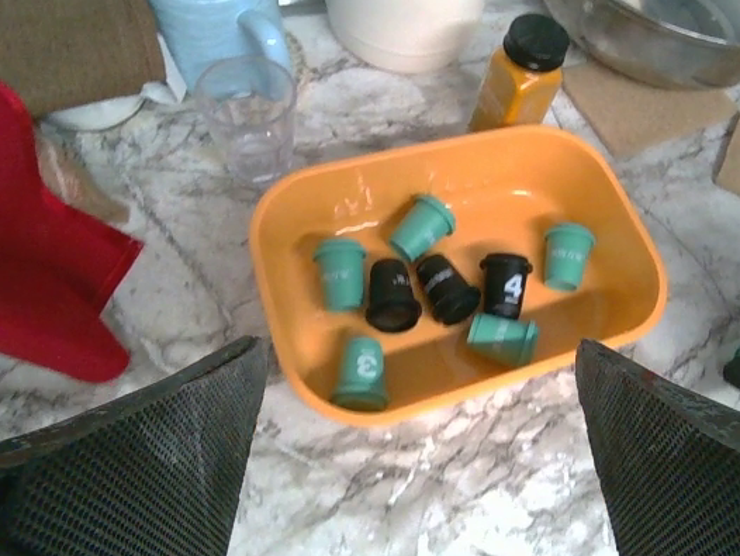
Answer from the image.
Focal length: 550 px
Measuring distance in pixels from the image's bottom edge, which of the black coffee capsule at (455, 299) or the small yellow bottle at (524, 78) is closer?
the black coffee capsule
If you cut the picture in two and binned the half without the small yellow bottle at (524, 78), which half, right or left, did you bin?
left
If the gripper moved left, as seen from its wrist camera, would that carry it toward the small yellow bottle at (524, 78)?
no
